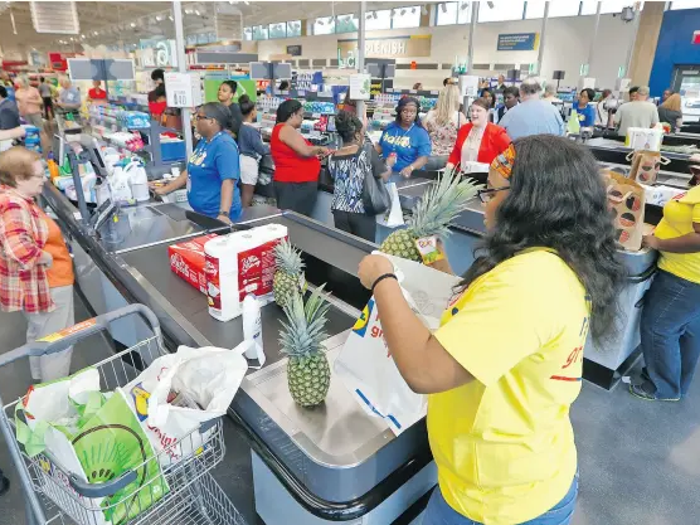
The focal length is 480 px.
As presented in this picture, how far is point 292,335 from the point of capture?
138 centimetres

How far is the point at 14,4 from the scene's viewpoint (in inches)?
552

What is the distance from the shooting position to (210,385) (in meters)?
1.40

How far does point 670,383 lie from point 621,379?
12.1 inches

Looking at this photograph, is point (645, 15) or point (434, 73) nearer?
point (645, 15)

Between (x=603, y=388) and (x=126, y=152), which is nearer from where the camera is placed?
(x=603, y=388)

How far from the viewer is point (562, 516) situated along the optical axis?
1268 millimetres

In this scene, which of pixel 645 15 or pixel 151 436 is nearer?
pixel 151 436

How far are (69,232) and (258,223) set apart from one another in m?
1.57

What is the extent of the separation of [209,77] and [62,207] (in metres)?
5.61

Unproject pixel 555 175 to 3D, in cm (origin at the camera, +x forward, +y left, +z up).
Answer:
(101, -43, 18)

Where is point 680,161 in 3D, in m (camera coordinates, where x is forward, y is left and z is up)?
(5.17, -3.54, 1.08)

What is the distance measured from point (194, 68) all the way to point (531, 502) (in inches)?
404

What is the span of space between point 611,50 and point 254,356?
16.3 meters

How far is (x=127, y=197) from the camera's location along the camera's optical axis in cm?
332

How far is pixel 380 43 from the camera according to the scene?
2053cm

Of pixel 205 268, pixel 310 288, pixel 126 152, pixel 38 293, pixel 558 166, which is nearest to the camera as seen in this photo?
pixel 558 166

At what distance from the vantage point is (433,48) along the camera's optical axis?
61.0 feet

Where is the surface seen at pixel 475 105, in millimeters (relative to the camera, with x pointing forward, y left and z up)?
(4172, -1087, 1366)

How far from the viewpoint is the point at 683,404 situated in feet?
10.4

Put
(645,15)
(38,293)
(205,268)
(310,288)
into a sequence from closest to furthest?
(205,268) < (310,288) < (38,293) < (645,15)

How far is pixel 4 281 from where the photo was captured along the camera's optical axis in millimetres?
2582

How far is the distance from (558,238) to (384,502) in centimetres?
100
